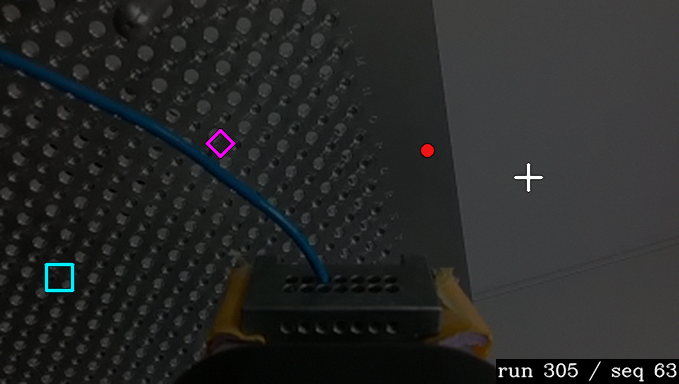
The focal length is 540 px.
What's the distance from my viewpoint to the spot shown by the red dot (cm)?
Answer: About 37.9 centimetres
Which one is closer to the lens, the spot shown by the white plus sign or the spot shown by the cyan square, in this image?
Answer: The spot shown by the cyan square
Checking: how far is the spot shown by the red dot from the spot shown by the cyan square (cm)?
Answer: About 27.9 centimetres
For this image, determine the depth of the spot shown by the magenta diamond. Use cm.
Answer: About 35.3 centimetres
